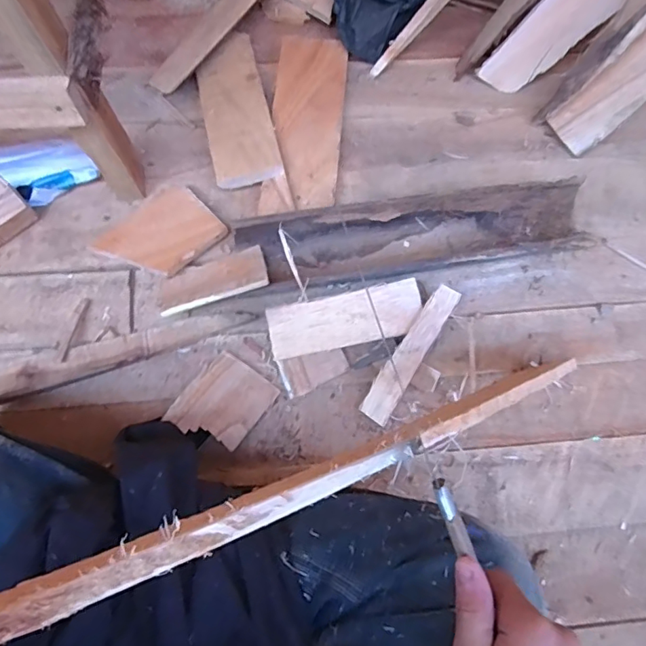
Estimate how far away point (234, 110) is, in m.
0.678
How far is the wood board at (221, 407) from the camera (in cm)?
56.4
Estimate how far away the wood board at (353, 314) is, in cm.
59.0
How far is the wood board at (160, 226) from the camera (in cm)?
63.4
